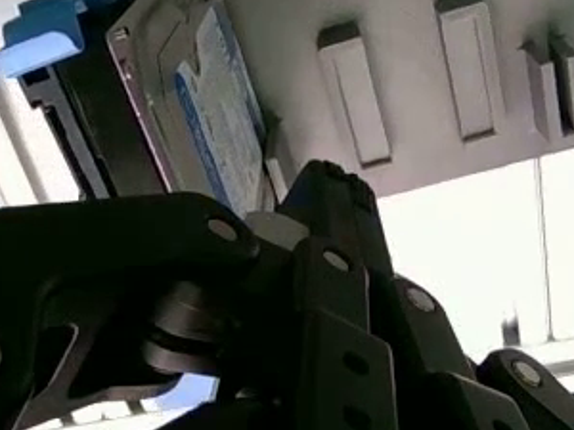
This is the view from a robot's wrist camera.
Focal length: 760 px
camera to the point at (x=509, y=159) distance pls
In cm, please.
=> 32.2 centimeters
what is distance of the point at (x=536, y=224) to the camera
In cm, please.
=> 34.7 centimeters
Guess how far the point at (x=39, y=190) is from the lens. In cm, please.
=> 34.1 centimeters
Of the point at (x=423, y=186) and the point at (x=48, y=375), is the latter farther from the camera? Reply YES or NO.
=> NO
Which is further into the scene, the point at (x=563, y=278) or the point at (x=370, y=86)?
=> the point at (x=563, y=278)
